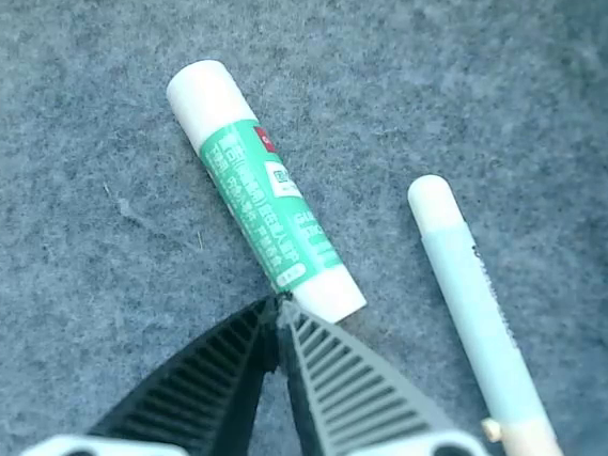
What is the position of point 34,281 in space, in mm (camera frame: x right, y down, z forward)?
(-91, 18, 161)

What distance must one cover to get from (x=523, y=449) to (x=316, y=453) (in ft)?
0.219

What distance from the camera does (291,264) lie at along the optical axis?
5.10 inches

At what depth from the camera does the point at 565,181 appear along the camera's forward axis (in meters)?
0.131

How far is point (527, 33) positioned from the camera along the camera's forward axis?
0.138 meters

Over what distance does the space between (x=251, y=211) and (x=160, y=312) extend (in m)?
0.047

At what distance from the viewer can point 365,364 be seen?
0.098 meters

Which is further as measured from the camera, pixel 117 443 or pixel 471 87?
pixel 471 87

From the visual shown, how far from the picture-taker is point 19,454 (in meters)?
0.155

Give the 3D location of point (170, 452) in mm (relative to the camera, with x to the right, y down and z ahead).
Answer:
(-20, 33, 71)

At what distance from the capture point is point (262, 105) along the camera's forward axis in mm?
152

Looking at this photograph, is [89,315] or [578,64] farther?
[89,315]

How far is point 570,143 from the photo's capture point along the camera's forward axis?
132 millimetres

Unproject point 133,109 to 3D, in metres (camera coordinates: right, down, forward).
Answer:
(-0.057, -0.040, 0.161)

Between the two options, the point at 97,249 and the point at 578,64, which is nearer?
the point at 578,64

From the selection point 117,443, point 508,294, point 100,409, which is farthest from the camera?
point 100,409

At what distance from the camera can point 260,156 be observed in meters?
0.136

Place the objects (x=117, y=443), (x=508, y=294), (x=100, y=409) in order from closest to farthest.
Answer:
(x=117, y=443)
(x=508, y=294)
(x=100, y=409)

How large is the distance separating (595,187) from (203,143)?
0.107 m

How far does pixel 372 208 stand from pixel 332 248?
0.018 metres

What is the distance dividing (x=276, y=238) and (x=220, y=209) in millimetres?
28

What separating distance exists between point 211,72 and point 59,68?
0.065m

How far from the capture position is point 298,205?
0.135m
